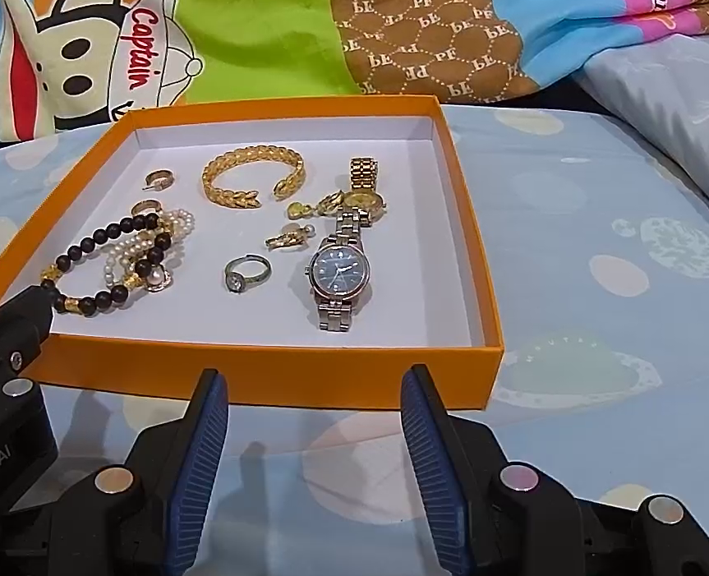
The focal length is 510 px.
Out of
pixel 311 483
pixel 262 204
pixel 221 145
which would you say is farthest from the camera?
pixel 221 145

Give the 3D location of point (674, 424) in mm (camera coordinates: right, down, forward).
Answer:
(117, 51, 155)

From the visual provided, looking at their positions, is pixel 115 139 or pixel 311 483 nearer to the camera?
pixel 311 483

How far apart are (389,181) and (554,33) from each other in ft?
0.745

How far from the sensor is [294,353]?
151 millimetres

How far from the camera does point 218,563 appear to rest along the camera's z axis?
0.129m

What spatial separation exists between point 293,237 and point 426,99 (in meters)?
0.134

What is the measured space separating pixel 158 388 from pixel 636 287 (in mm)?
205

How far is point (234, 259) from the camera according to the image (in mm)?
233

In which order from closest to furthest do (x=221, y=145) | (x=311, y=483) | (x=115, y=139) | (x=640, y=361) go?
(x=311, y=483) → (x=640, y=361) → (x=115, y=139) → (x=221, y=145)

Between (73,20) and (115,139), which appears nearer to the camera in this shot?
(115,139)

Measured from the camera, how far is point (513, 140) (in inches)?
12.33

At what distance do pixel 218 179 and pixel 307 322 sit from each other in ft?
0.419

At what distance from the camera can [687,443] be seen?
14.8 centimetres

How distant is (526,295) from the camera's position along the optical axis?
20.8 centimetres

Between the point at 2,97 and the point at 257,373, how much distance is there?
433 mm

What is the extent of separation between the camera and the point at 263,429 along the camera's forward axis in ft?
0.539

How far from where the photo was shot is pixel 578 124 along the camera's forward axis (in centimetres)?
33.7

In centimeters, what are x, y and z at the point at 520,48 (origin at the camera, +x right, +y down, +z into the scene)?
(13.2, -18.2, 35.0)

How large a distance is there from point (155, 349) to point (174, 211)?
0.127 metres

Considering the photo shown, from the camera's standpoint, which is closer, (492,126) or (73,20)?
(492,126)

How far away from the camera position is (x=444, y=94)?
372 millimetres

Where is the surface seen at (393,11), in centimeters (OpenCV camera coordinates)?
(3.9, -24.1, 40.1)
